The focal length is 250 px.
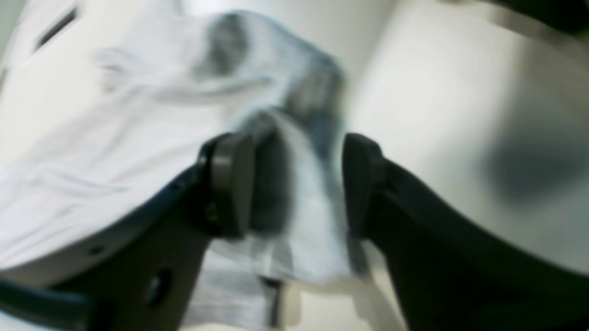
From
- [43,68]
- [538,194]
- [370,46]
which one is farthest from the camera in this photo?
[43,68]

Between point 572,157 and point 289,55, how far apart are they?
0.695ft

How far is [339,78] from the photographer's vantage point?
0.220 meters

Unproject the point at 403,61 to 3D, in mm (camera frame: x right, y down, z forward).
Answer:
(88, -85, 204)

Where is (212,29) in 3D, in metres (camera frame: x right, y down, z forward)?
(-0.094, -0.155, 0.285)

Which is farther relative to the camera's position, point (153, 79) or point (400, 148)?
point (153, 79)

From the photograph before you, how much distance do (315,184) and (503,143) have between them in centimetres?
12.9

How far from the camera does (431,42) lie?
199 millimetres

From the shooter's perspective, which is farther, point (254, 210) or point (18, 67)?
point (18, 67)

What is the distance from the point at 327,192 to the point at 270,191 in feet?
0.152

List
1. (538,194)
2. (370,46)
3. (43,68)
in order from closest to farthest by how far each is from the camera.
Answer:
1. (538,194)
2. (370,46)
3. (43,68)

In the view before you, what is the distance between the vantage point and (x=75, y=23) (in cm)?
44.0

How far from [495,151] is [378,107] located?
3.33 inches

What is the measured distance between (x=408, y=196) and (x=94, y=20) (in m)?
0.562

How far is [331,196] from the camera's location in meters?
0.186

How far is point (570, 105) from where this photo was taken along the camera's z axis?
157 mm

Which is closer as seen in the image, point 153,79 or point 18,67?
point 153,79

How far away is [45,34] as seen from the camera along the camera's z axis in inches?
19.03

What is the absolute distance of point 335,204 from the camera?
18.4 centimetres

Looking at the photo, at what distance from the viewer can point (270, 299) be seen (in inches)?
7.57

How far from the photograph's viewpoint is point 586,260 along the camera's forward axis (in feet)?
0.460

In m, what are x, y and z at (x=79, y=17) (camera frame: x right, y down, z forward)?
(-0.381, -0.262, 0.438)

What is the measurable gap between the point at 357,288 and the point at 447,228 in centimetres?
14.4
